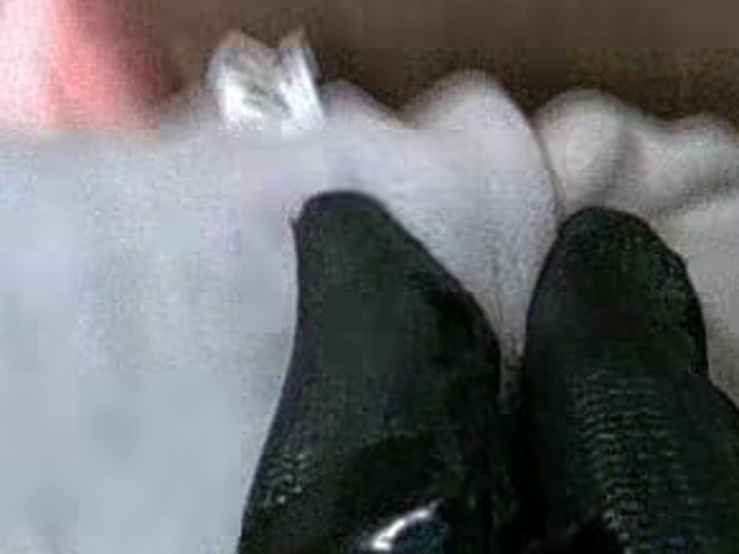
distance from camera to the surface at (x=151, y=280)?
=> 111 millimeters or so.
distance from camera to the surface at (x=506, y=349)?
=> 89 millimeters or so.
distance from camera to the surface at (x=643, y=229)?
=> 94 millimeters or so.
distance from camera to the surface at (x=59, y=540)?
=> 115 millimeters or so.
